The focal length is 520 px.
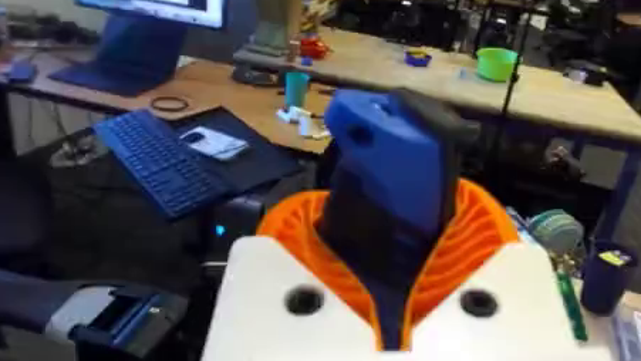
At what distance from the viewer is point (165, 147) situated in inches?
45.66

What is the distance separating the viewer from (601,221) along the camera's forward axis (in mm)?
2234

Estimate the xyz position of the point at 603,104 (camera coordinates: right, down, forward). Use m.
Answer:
(1.392, -0.374, 2.420)

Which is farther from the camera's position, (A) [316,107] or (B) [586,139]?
(B) [586,139]

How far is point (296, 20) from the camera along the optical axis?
2.474 metres

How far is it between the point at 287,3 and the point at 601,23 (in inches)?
202.42

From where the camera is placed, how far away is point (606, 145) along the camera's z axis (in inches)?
82.99

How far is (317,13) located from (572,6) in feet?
15.315

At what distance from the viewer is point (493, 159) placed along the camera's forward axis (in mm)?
2521

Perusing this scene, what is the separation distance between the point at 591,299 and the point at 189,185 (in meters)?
0.749

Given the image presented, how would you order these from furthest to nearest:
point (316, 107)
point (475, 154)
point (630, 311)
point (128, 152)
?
point (475, 154), point (316, 107), point (128, 152), point (630, 311)

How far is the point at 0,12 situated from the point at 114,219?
1.012 metres

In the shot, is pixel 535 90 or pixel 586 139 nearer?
pixel 586 139

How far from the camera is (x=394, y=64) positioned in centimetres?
253.9

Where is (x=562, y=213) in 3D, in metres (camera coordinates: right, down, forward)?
(0.563, 0.079, 1.166)

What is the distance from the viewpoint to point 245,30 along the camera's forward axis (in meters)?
2.467

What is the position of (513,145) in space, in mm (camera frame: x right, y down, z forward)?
(1037, -187, 2698)

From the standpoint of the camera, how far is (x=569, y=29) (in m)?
6.154

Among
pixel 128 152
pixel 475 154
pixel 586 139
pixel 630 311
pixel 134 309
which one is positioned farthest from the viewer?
pixel 475 154

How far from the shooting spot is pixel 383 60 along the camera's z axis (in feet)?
8.511

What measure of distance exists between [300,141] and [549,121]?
119.9cm

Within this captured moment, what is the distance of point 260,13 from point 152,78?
757 mm

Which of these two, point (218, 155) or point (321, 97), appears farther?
point (321, 97)
